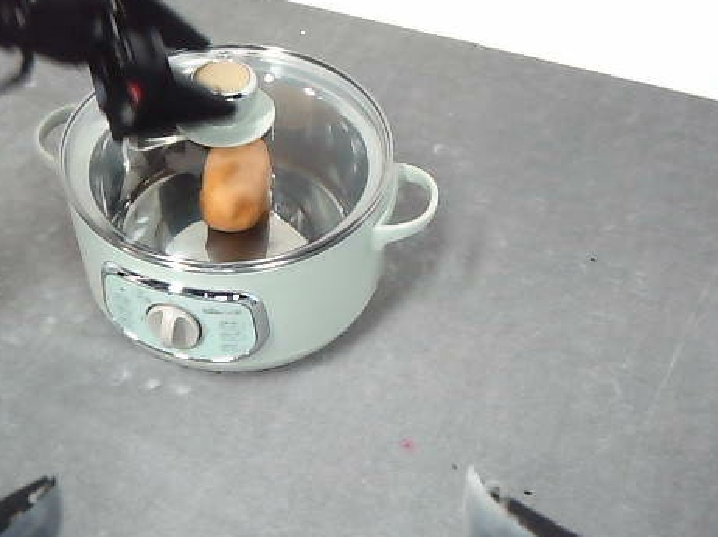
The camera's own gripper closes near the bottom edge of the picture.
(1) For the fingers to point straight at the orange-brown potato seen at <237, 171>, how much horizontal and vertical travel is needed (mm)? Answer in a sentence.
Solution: Shift it 29 millimetres to the left and 14 millimetres up.
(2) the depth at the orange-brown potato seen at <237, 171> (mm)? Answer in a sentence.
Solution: It's 525 millimetres away.
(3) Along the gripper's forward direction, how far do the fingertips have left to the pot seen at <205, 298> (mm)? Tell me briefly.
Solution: Looks like 333 millimetres.
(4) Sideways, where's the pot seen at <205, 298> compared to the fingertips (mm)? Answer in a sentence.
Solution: I'd say 45 millimetres to the left.
